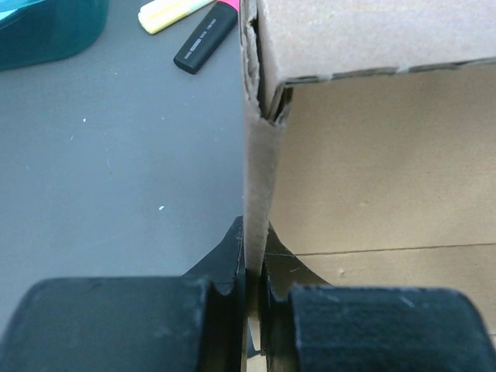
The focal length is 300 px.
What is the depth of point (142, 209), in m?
0.232
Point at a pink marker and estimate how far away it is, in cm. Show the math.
Position in the image: (219, 21)
Endpoints: (198, 25), (221, 43)
Apparent size = √((221 - 198)² + (43 - 25)²) = 29 px
Actual size ≈ 2.5 cm
Depth = focal length × actual size / apparent size = 300 × 2.5 / 29 = 25.9 cm
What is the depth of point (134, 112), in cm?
25.9
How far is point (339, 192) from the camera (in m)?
0.171
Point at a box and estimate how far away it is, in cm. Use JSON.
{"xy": [370, 93], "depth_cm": 12.9}
